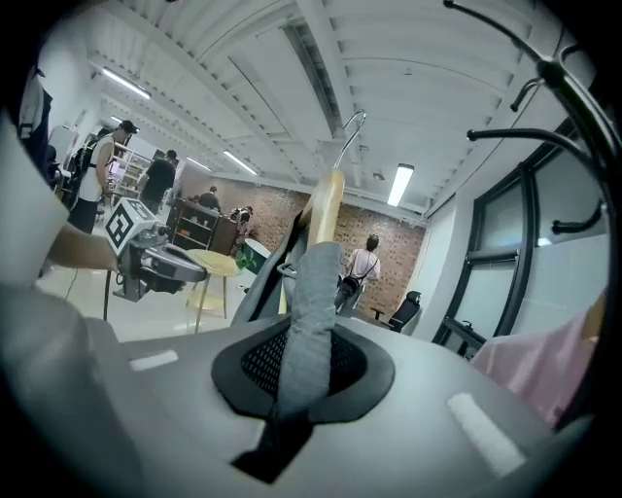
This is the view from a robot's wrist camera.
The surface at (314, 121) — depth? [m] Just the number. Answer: 1.48
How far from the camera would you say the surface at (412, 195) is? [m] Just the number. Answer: 2.60
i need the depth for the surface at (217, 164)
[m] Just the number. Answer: 5.00
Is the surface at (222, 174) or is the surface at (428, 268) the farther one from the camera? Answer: surface at (222, 174)
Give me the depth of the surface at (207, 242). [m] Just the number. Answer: 2.34
